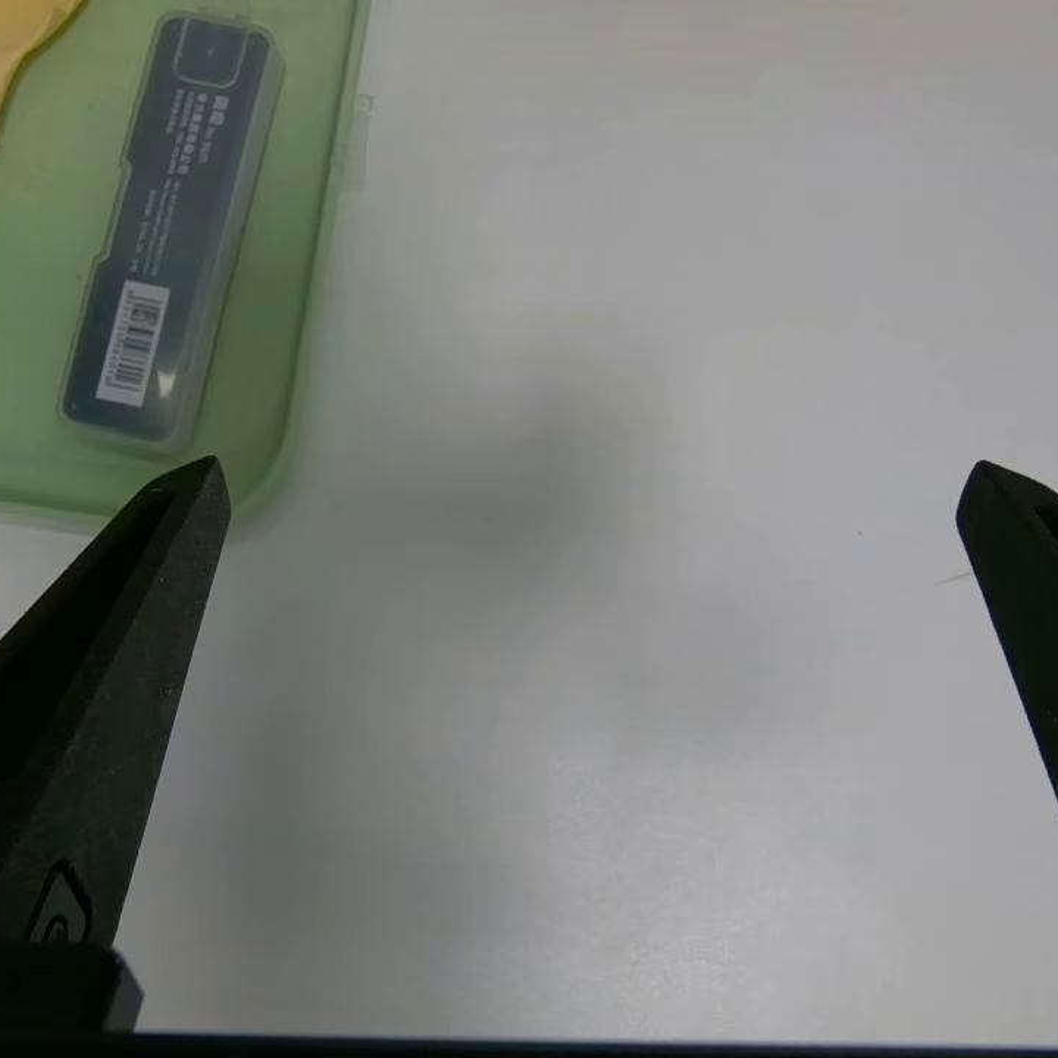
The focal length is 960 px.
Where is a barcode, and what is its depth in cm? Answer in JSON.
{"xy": [143, 299], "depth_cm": 26.4}
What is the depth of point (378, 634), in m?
0.274
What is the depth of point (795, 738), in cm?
27.2
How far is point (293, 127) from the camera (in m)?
0.285
